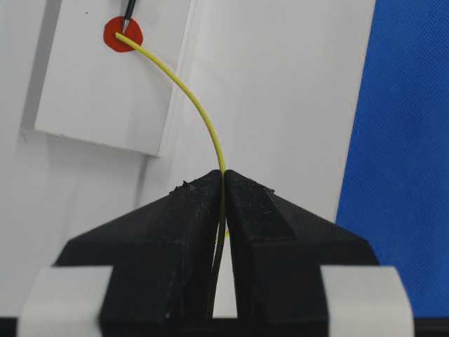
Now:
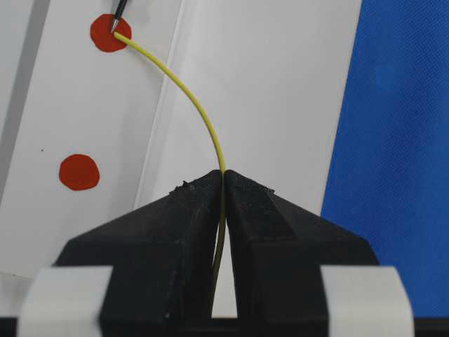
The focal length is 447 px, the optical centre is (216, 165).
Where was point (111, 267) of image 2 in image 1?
on the gripper
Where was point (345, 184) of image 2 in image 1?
[382, 62]
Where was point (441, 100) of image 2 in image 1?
out of view
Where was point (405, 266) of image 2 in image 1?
[444, 144]
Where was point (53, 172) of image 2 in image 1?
[98, 34]
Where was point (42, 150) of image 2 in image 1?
[86, 13]
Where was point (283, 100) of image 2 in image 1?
out of view
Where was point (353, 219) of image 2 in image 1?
[391, 97]
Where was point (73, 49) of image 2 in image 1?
out of view
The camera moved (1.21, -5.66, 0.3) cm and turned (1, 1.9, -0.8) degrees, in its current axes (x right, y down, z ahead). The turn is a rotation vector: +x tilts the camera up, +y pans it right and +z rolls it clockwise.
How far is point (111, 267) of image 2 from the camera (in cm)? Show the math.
Same point in image 1: it moves with the camera, so can't triangulate
Depth ≈ 7.0 cm
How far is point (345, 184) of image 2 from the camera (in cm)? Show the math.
Same point in image 1: (382, 62)
Lens distortion: small
With the camera's turn undone = (382, 62) rotated by (-1, -1.9, 0.8) degrees = (366, 74)
Shift in y = 74 - 184 = -110 px
Pixels from centre = 74 - 165 = -91 px
Depth = (focal length × move down - pixels from centre × move ahead) / shift = (447 × (-5.66) - (-91) × 0.3) / (-110) = (-2530.02 - (-27.3)) / (-110) = -2502.72 / (-110) = 22.8 cm
